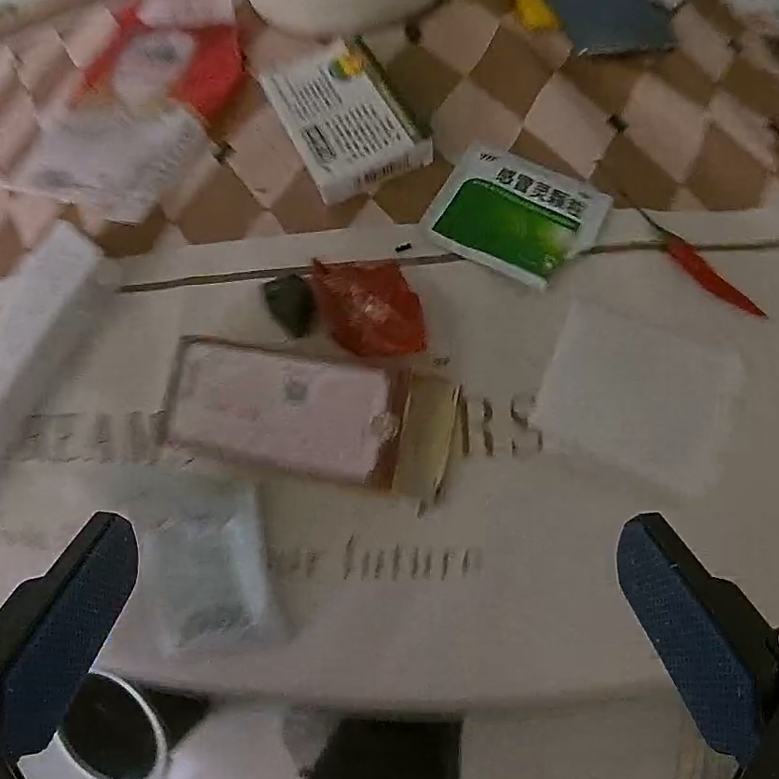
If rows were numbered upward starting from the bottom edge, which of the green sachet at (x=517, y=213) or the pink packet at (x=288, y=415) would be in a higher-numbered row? the green sachet
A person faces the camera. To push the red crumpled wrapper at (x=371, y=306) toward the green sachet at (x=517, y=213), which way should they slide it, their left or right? left
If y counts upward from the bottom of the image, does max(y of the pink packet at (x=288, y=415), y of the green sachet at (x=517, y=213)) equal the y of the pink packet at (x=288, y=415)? no
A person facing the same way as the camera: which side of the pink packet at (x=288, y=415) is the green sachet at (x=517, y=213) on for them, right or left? right
